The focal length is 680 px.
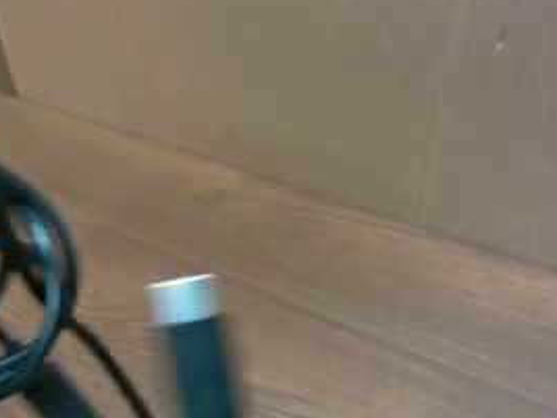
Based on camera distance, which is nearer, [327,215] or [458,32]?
[458,32]

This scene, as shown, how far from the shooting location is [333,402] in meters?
0.599

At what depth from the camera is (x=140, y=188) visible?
849mm

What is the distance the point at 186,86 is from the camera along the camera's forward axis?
0.842m

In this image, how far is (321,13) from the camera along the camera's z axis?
68.9cm

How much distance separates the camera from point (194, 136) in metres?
0.886

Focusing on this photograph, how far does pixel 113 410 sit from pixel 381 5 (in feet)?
1.470

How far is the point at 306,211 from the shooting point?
2.617 ft

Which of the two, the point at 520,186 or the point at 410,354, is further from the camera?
the point at 520,186

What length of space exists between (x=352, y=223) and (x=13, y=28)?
23.15 inches

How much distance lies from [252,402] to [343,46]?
1.175 feet

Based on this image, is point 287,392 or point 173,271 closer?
point 287,392

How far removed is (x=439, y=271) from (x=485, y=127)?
0.491 ft

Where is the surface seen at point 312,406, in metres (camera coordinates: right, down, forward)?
(0.028, 0.172, 0.595)

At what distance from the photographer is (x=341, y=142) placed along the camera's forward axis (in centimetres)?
76.5

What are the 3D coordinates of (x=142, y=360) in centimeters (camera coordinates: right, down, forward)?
(-13.2, 14.7, 63.6)

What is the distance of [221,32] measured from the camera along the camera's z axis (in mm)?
766
